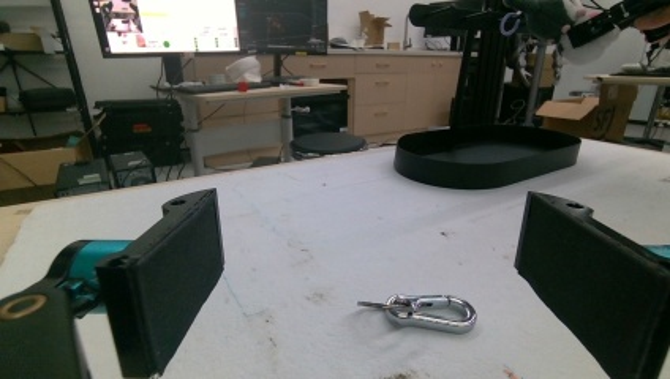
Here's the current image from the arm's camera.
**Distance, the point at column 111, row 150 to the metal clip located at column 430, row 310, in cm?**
~267.9 centimeters.

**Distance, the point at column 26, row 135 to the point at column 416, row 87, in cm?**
~298.5 centimeters.

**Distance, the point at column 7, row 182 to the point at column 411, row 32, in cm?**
~312.8 centimeters.

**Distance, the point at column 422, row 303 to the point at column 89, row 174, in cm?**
~149.6 centimeters.

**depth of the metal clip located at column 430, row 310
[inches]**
~7.7 inches.

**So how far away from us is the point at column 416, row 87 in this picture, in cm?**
~309.8 centimeters.

